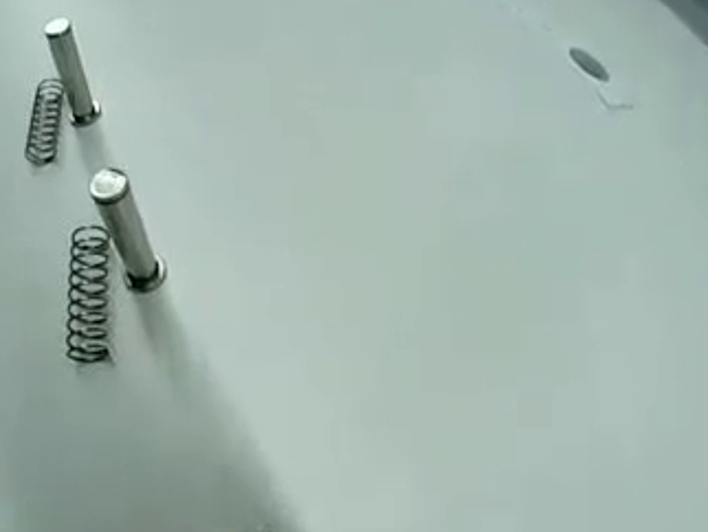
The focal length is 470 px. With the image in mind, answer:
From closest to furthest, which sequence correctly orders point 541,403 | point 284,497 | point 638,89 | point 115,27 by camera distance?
point 284,497 < point 541,403 < point 115,27 < point 638,89

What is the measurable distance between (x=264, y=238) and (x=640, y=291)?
20.3 centimetres

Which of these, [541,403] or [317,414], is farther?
[541,403]

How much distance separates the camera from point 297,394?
158 millimetres

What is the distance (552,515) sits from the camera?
0.157 m

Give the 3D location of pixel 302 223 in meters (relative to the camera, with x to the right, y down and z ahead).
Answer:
(-0.021, -0.018, 0.192)

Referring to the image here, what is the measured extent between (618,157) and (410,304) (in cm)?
21.2

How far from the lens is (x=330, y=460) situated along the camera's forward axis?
0.149m

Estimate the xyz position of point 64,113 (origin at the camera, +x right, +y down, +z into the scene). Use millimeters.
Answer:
(-144, -86, 197)

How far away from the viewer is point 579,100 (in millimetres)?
300

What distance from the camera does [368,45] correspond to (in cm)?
26.6

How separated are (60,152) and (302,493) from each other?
187mm

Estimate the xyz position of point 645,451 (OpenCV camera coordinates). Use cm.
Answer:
(14.7, 8.1, 18.1)

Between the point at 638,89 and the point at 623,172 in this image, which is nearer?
the point at 623,172

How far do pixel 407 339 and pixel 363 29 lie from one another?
20.7 centimetres

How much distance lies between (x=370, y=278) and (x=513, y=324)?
0.066 metres

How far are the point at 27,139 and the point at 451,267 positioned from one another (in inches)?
8.35

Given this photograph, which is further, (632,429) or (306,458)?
(632,429)

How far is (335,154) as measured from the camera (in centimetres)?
21.4

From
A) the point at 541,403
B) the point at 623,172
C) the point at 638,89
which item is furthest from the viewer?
the point at 638,89

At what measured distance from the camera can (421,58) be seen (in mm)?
271

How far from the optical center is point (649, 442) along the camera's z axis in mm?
184

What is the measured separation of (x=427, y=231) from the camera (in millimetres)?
205
